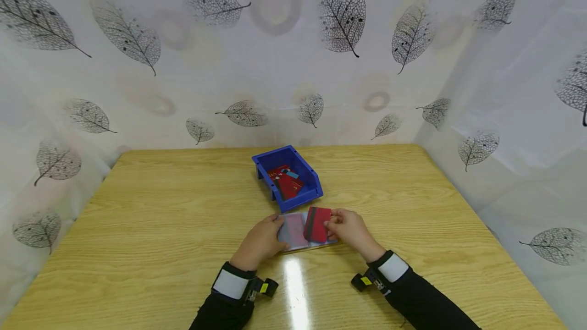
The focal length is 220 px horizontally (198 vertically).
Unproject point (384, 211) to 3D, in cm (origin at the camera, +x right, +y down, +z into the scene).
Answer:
(23.4, 13.4, 56.3)

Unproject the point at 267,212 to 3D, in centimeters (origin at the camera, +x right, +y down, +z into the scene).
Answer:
(-6.6, 13.4, 54.8)

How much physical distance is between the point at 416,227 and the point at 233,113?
0.578m

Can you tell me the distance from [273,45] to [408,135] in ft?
1.771

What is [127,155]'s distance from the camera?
67.5cm

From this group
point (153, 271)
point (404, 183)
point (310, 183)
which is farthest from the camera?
point (404, 183)

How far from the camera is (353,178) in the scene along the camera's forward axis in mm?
638

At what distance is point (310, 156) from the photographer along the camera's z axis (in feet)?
2.287

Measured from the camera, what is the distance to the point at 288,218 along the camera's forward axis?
20.30 inches

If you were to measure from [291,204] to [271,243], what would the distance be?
0.134 meters

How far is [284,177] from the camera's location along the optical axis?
2.032 feet

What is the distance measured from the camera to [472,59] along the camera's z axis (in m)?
0.518

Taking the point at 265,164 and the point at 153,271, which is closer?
the point at 153,271

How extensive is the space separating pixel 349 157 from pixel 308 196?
238 mm

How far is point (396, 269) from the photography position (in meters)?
0.374

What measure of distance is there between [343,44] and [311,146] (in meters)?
0.344

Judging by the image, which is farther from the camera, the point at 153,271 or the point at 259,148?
the point at 259,148

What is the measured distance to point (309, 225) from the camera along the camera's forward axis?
503mm

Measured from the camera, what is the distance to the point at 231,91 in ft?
1.774

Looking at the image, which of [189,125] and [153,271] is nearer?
[153,271]

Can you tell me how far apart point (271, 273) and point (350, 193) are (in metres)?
0.298

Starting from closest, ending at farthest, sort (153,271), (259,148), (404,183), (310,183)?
(153,271), (310,183), (404,183), (259,148)

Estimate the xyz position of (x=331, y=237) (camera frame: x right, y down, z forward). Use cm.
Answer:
(8.4, 18.1, 48.4)
